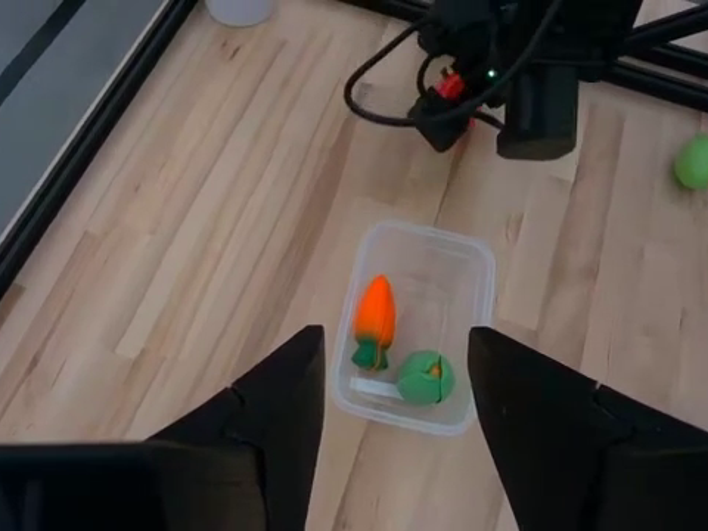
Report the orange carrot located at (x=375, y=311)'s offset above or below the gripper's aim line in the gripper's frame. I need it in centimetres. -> 13.4 centimetres down.
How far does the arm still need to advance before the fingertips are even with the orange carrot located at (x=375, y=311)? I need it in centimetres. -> 31.0 centimetres.
